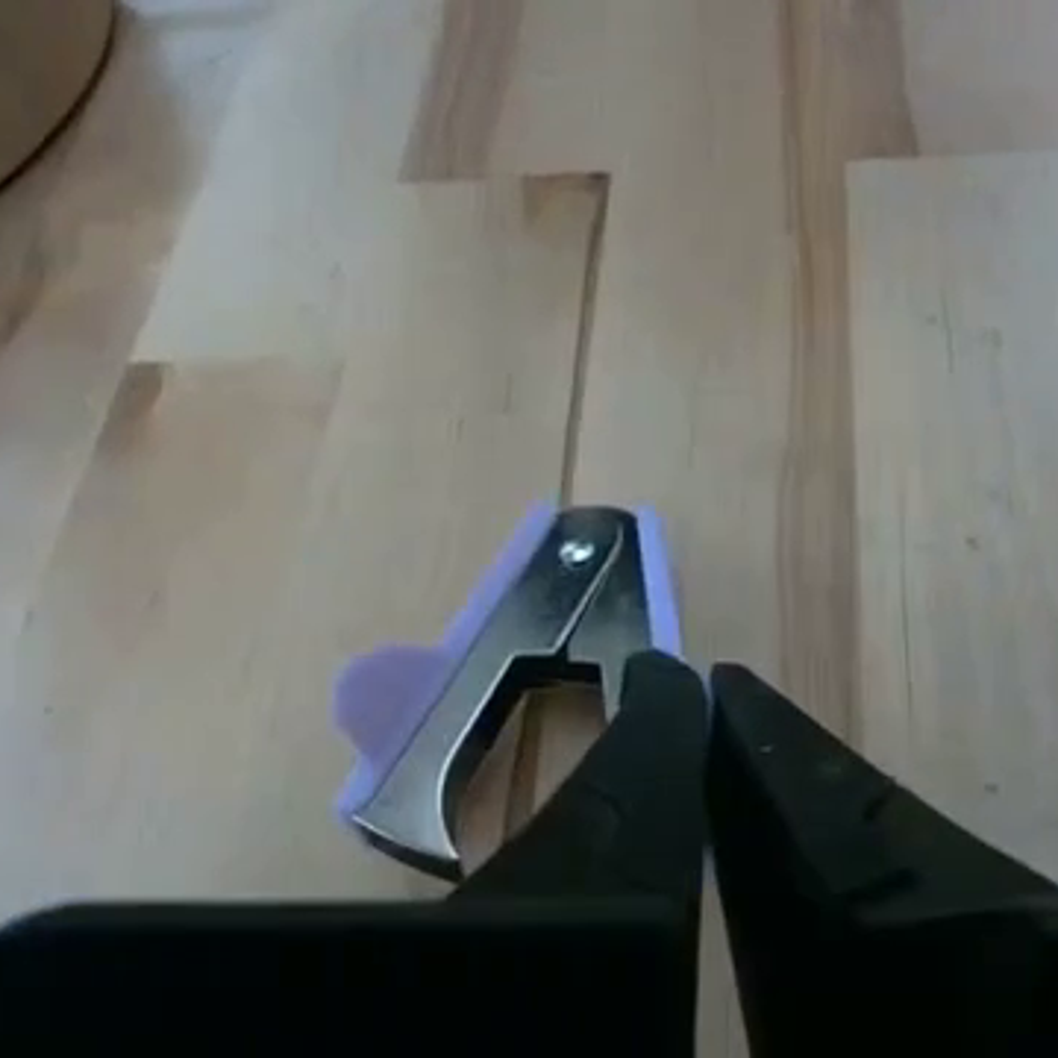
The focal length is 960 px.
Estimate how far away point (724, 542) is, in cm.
14.6
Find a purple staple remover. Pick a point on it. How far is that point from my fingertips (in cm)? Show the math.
Where the fingertips would meet: at (704, 703), depth: about 11.0 cm
Purple staple remover: at (565, 612), depth: about 13.2 cm
Ahead = object depth - fingertip depth = 13.2 - 11.0 = 2.2 cm
Right of the fingertips: about -1.7 cm
Down from the fingertips: about -0.9 cm
Straight-line distance = sqrt(ahead^2 + right^2 + down^2) = sqrt(2.2^2 + (-1.7)^2 + (-0.9)^2) = 2.9 cm
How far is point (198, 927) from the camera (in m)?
0.036
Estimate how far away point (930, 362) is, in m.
0.156
